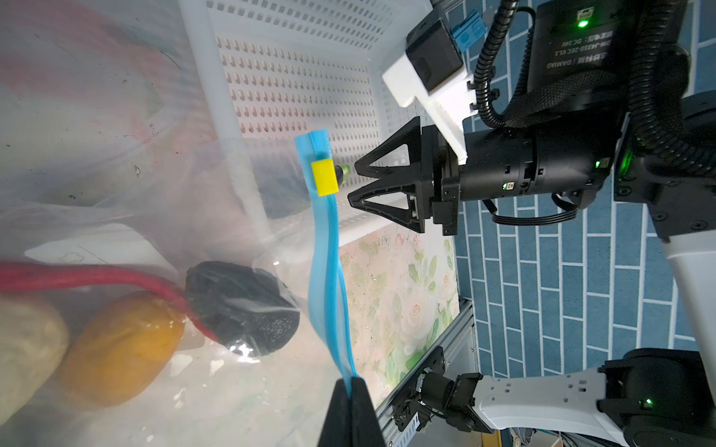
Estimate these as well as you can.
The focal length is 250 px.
How far off is the spot at pixel column 111, row 168 from whoever took this picture? Report lengths in centimeters. Roughly is fine.

From the viewpoint of this photo, the spot at pixel column 111, row 168 is 21 cm away.

What is the direct line distance between the spot at pixel column 111, row 168 and the spot at pixel column 362, row 120? Report lengths in centimeters. Roughly is fine.

The 3D distance between the spot at pixel column 111, row 168 and the spot at pixel column 362, row 120 comes to 33 cm.

Please tell me the depth of the spot at pixel column 311, row 35 as seen from the camera. Report lengths in centimeters. Roughly is fine.

The range from the camera to the spot at pixel column 311, row 35 is 32 cm.

How far back from the lens is the spot at pixel column 354, row 18? Report lengths in centimeters. Roughly is fine.

The camera sees the spot at pixel column 354, row 18 at a depth of 32 cm.

What's the distance between the spot at pixel column 354, row 18 and the spot at pixel column 417, row 29? Report lengths in centimeters. Roughly is fine.

The vector from the spot at pixel column 354, row 18 to the spot at pixel column 417, row 29 has a length of 23 cm.

farther from camera: the spot at pixel column 417, row 29 or the spot at pixel column 500, row 275?

Given the spot at pixel column 417, row 29 and the spot at pixel column 500, row 275, the farther one from the lens is the spot at pixel column 500, row 275.

What's the depth of the spot at pixel column 574, row 396 in this frame? Report lengths in centimeters. Roughly is fine.

The estimated depth of the spot at pixel column 574, row 396 from the camera is 32 cm.

Find the depth of the spot at pixel column 362, row 120. Report lengths in centimeters. Roughly is fine.

The spot at pixel column 362, row 120 lies at roughly 41 cm from the camera.

